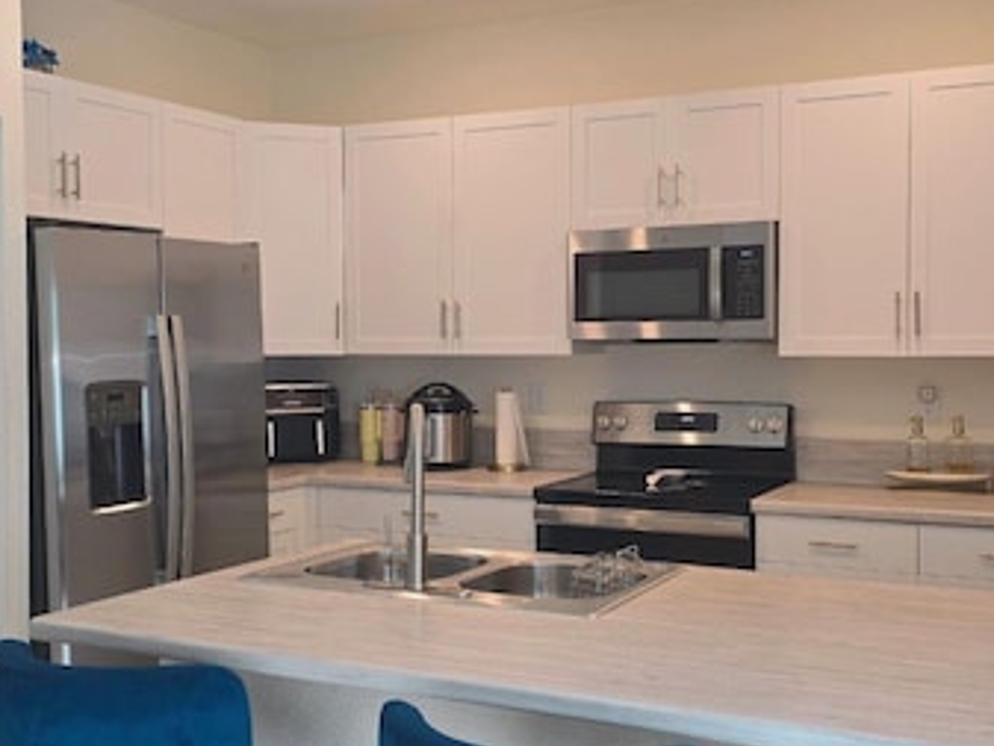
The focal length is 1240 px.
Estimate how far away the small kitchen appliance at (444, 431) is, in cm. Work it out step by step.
Edge pixels: (440, 381), (440, 469)
Actual size ≈ 33.9 cm
Apparent size = 469 - 381 = 88 px
Distance = focal length · actual size / apparent size = 1240 · 33.9 / 88 = 477.7 cm
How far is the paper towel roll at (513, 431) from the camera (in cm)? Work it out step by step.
Edge pixels: (510, 389), (512, 472)
Actual size ≈ 31.7 cm
Apparent size = √((512 - 510)² + (472 - 389)²) = 83 px
Distance = focal length · actual size / apparent size = 1240 · 31.7 / 83 = 473.6 cm
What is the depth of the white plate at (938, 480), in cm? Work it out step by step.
Edge pixels: (886, 478), (991, 482)
Actual size ≈ 33.9 cm
Apparent size = √((991 - 886)² + (482 - 478)²) = 105 px
Distance = focal length · actual size / apparent size = 1240 · 33.9 / 105 = 400.3 cm
